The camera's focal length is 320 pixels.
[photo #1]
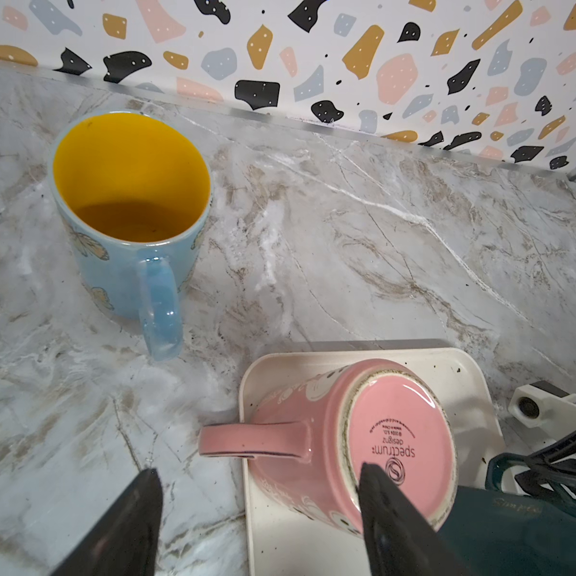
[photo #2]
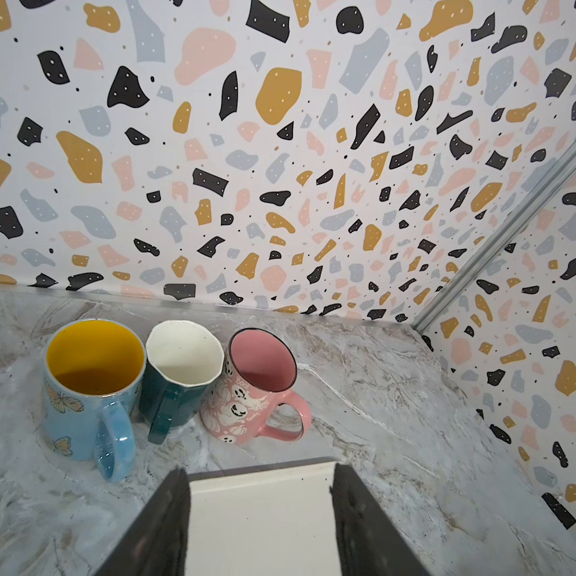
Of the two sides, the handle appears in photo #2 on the left.
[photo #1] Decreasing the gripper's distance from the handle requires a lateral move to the left.
